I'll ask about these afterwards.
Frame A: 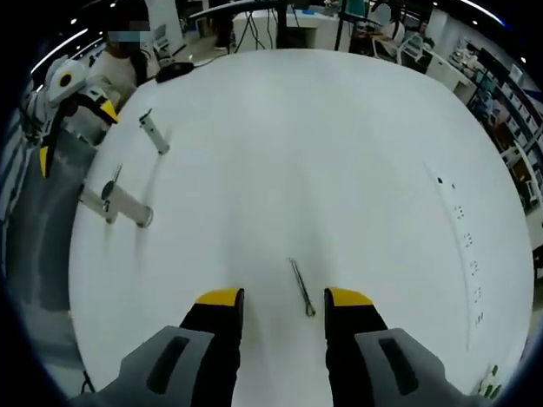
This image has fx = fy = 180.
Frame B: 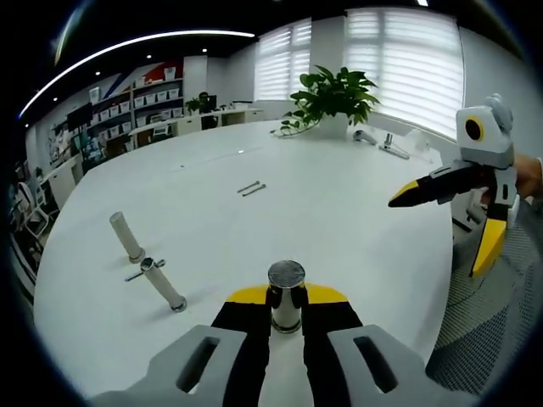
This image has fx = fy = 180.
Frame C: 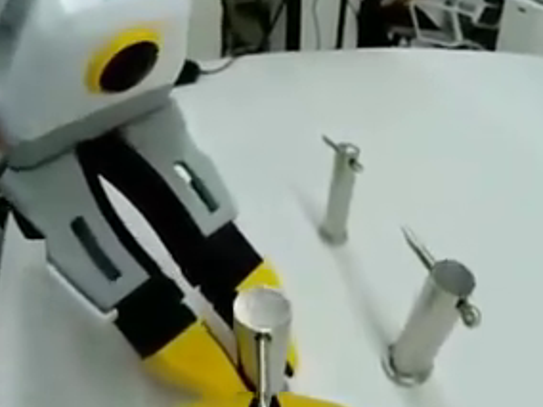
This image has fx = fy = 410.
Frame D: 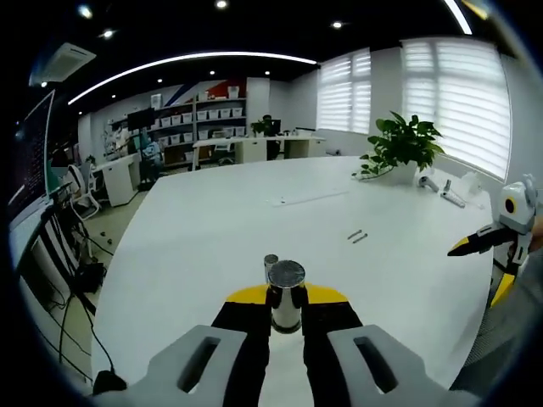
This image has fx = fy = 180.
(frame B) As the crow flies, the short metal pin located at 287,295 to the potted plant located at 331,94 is 31 inches.
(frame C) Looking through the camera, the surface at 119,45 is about 4 inches away.
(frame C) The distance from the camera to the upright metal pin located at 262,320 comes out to 5 inches.
